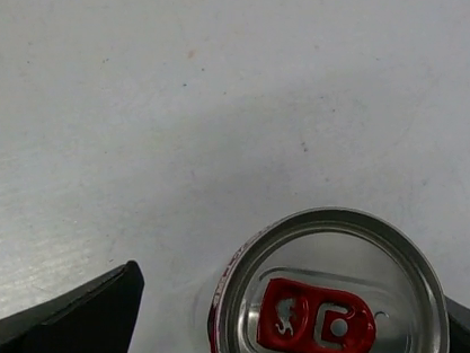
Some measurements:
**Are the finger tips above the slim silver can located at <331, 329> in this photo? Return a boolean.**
true

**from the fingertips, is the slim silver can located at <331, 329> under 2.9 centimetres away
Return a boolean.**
false

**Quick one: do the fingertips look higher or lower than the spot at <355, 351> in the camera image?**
higher

